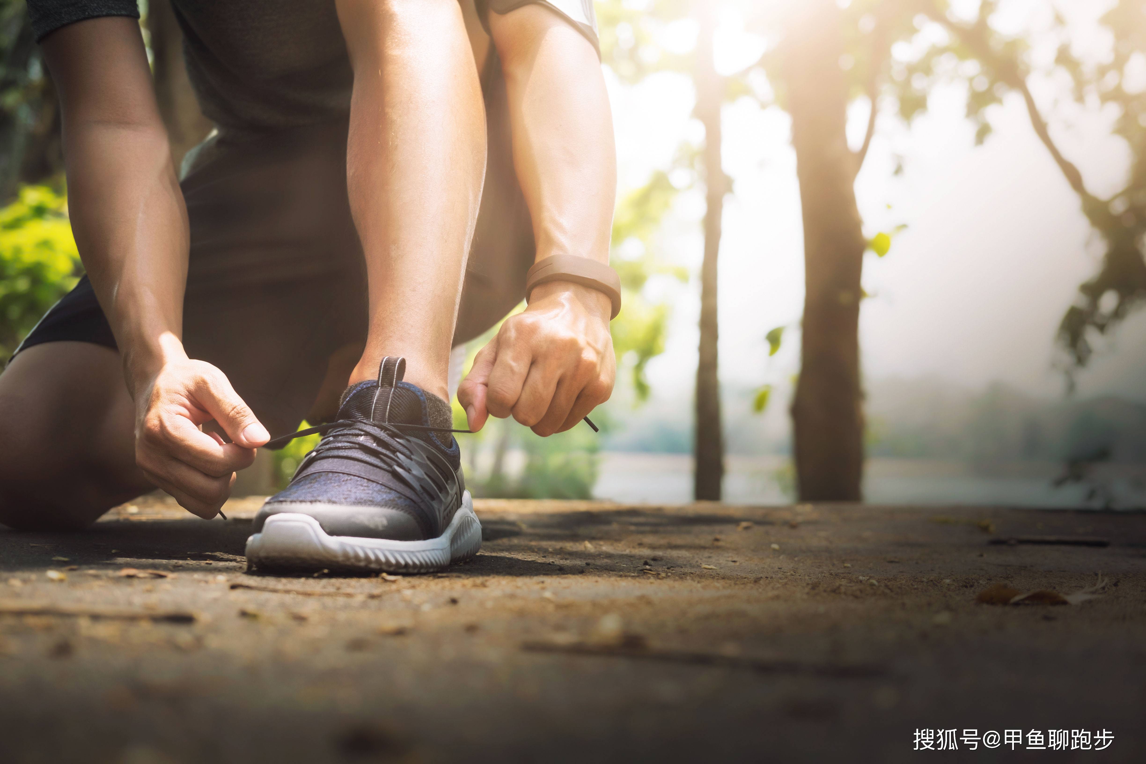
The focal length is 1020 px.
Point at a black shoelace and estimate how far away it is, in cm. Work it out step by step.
Location: (348, 422)
Opposite edges: (261, 447), (591, 419)
Apparent size = √((591 − 261)² + (447 − 419)²) = 331 px
Actual size ≈ 22.5 cm
Depth = focal length × actual size / apparent size = 1020 × 22.5 / 331 = 69.3 cm
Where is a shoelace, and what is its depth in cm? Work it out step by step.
Location: (385, 451)
Opposite edges: (268, 441), (598, 431)
Apparent size = √((598 − 268)² + (441 − 431)²) = 330 px
Actual size ≈ 20.6 cm
Depth = focal length × actual size / apparent size = 1020 × 20.6 / 330 = 63.7 cm
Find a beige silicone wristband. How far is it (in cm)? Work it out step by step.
Location: (577, 276)
Opposite edges: (530, 268), (620, 285)
Apparent size = √((620 − 530)² + (285 − 268)²) = 92 px
Actual size ≈ 6.3 cm
Depth = focal length × actual size / apparent size = 1020 × 6.3 / 92 = 69.8 cm
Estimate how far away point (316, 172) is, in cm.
99.9
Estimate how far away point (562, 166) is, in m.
0.746
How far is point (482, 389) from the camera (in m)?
0.643
